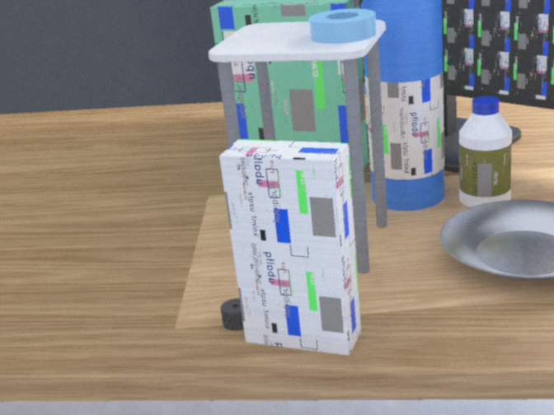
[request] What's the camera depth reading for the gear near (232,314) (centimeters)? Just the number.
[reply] 72.9
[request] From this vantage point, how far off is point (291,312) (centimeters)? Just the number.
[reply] 68.4
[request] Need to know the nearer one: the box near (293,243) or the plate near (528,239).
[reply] box
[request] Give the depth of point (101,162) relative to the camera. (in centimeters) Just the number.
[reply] 119.0
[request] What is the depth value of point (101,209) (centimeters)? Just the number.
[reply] 103.0
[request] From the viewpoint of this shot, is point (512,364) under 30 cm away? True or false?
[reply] false
